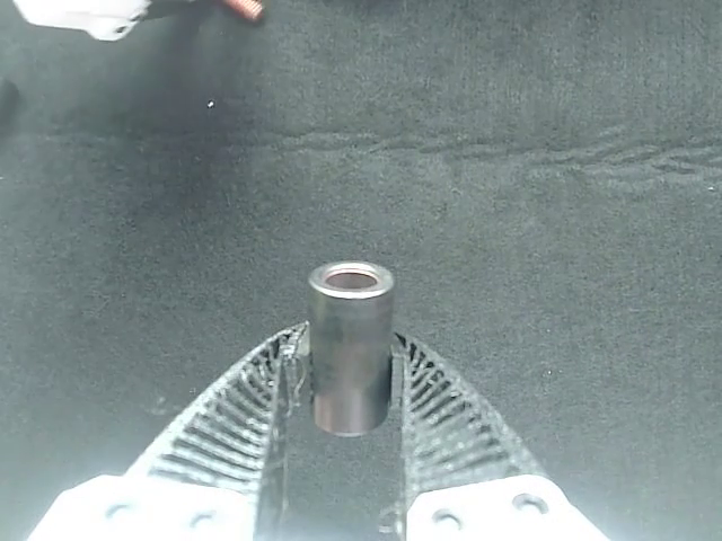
Distance between the surface at (98, 89) and the surface at (654, 165) please
0.292 m.
Find the real distance, not the image one, between the surface at (310, 142) and the surface at (65, 377).
0.174 m.
Please give distance of the surface at (659, 313) from the surface at (21, 70).
0.357 m.
Find the depth of the surface at (659, 313).
0.252 m.
How much distance separates the camera from the surface at (98, 89)?
0.277 m.
From where this photo was taken, how far away is the surface at (654, 165)?
0.259 m.
From where this photo was taken, how far away is the surface at (65, 377)?
0.263 m.
Find the distance between the surface at (70, 374) and the camera.
0.263 m.
